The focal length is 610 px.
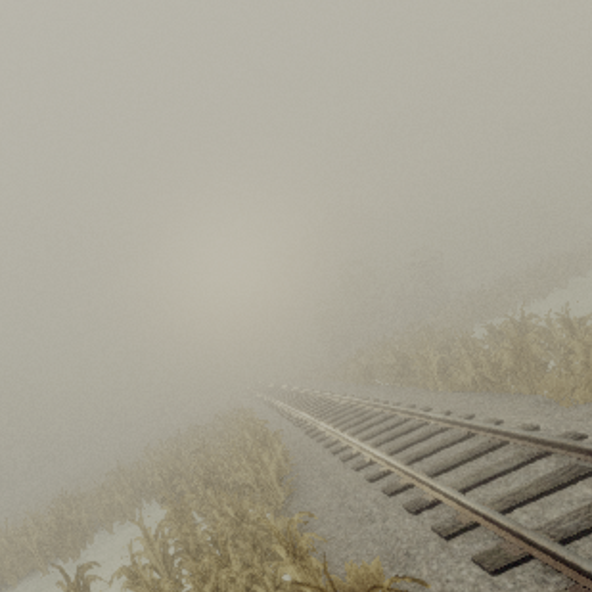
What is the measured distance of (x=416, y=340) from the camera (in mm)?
27800

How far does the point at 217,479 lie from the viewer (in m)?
14.8

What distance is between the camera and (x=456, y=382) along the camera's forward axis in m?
16.9

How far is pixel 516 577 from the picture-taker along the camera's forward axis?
18.2ft

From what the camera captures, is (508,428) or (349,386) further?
(349,386)

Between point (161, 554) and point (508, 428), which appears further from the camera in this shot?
point (161, 554)

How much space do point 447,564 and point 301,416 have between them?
16838 millimetres

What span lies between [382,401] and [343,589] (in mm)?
12047

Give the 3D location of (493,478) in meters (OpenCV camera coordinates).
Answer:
(2.57, 2.49, 8.29)

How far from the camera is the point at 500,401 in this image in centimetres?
1328

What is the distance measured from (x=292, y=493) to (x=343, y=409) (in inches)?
299

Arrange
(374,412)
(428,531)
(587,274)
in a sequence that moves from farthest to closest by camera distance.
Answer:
(587,274)
(374,412)
(428,531)

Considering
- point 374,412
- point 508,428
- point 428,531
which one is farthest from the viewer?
point 374,412

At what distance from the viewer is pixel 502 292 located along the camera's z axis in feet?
107

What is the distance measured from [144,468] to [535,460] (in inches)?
728

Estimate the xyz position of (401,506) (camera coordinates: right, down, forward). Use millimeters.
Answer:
(1477, 3070, 8682)

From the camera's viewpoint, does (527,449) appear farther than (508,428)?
No

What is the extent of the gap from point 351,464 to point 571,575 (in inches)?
298
